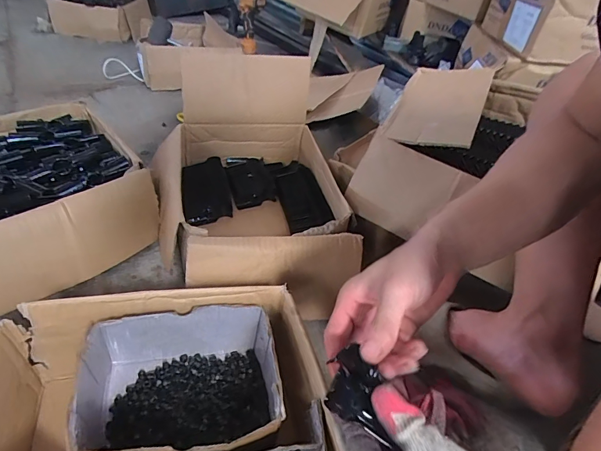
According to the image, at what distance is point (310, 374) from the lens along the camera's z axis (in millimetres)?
418

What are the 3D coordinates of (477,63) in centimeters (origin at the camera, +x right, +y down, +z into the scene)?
(42.6, -39.5, 97.0)

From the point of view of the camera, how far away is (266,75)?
77.2 centimetres

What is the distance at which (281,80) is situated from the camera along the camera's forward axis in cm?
79.5

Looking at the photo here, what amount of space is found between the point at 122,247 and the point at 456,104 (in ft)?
2.114

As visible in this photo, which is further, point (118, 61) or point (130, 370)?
point (118, 61)

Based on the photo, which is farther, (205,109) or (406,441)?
(205,109)

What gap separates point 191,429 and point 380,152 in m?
0.496

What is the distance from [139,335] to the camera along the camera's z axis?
45.0 cm

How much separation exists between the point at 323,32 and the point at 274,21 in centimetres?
79.0

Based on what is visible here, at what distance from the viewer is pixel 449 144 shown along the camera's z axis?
629 mm

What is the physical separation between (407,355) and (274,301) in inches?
8.18

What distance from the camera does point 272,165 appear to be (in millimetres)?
839

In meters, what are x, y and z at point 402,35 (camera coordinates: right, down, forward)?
(0.311, -0.590, 1.211)

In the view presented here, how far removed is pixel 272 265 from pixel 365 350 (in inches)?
10.44

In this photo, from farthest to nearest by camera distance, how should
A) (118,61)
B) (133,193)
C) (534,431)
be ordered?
(118,61), (133,193), (534,431)

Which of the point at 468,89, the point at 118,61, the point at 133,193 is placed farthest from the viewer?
the point at 118,61

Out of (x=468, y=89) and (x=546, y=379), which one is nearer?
(x=546, y=379)

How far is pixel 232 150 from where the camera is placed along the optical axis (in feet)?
2.741

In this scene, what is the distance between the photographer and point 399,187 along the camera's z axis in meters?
0.651

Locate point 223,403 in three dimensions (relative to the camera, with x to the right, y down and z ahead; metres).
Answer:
(-0.095, 0.218, 0.456)

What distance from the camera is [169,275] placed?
2.064 ft

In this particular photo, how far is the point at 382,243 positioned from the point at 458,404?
29.3 cm
